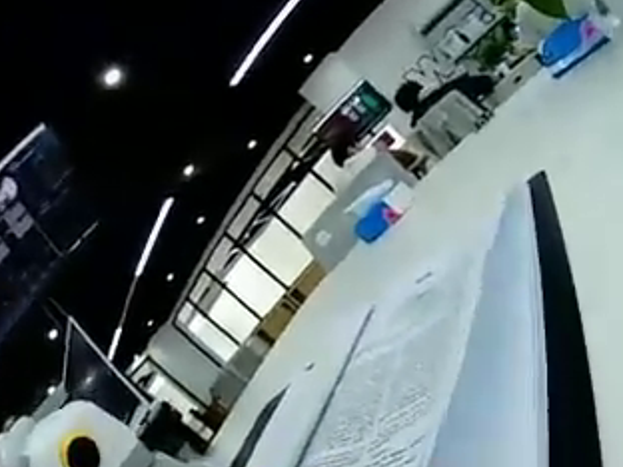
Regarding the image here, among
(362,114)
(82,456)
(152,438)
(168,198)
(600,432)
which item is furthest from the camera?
(168,198)

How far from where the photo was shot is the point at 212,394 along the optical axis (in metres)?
5.813

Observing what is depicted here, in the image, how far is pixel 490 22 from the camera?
4.228m

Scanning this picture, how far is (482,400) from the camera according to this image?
137 mm

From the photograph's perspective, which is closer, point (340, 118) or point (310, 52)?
point (340, 118)

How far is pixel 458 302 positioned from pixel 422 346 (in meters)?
0.034

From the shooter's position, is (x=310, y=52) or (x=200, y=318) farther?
(x=200, y=318)

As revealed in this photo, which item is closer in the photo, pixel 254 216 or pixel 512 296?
pixel 512 296

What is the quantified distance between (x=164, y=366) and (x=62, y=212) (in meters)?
5.674

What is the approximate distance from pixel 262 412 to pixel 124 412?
40.8cm

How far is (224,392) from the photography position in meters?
5.845

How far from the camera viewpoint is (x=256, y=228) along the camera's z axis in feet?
19.353

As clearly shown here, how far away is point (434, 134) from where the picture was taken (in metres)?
2.224

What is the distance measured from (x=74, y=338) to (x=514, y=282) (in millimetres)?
845

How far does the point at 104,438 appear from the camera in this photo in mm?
198

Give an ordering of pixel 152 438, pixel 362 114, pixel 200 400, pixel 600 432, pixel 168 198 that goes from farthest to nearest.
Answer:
pixel 200 400
pixel 168 198
pixel 362 114
pixel 152 438
pixel 600 432

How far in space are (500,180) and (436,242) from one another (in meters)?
0.093

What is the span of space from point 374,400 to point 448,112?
2155 mm

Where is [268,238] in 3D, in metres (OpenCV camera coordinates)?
(-0.600, 0.058, 5.862)

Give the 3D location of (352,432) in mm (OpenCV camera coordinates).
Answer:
(20, 112, 218)

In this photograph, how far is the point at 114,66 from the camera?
9.445 feet

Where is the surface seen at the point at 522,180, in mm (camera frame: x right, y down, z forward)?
(179, -51, 331)

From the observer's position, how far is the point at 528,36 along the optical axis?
2.156 metres
